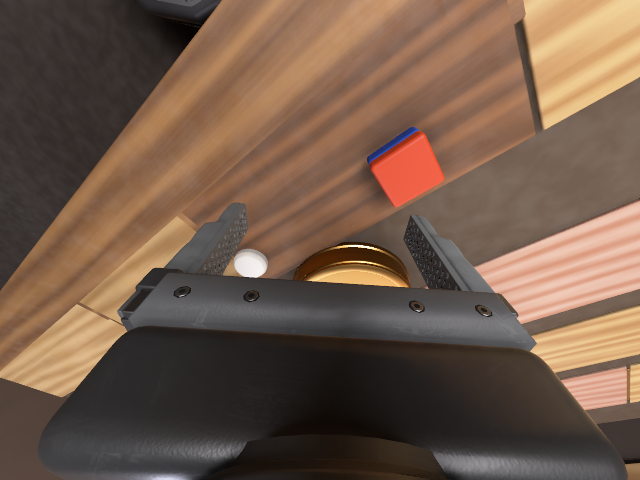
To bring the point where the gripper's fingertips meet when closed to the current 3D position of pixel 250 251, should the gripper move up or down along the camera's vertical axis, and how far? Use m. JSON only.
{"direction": "down", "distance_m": 0.036}

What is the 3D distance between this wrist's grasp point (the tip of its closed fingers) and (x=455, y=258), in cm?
8.1

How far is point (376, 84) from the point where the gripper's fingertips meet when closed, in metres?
0.250

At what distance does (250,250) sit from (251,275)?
0.057 metres

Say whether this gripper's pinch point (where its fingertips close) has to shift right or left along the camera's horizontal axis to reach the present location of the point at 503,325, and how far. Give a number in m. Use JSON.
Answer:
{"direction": "right", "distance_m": 0.048}

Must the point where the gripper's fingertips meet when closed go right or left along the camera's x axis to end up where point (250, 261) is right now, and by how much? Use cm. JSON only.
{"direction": "left", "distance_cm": 14.5}

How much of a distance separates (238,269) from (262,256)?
2.27 inches

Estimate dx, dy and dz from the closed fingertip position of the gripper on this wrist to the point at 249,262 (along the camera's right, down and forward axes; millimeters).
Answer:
(-147, 58, 308)

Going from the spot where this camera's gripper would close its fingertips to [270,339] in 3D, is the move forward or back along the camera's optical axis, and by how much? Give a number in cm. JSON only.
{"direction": "back", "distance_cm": 10.5}

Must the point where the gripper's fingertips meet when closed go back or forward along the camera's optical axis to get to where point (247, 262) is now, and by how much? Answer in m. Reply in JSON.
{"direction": "forward", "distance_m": 0.308}

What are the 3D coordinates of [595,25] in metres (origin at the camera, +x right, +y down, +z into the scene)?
(0.315, -0.246, 0.268)

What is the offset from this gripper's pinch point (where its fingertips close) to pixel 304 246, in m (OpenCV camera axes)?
(-0.036, 0.026, 0.306)

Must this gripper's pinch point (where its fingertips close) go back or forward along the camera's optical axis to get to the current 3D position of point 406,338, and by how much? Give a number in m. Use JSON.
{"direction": "back", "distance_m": 0.100}

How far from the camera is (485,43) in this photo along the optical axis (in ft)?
0.920

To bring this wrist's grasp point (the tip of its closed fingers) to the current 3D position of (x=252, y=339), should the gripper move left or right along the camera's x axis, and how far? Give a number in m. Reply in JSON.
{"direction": "left", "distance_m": 0.022}

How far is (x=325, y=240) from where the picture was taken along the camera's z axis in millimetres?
459

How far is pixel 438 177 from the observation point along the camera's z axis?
12.95 inches

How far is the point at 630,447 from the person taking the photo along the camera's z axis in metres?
1.186

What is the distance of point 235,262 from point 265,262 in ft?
0.195

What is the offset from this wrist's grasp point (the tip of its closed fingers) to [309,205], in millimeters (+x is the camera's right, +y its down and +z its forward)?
(-24, -49, 252)
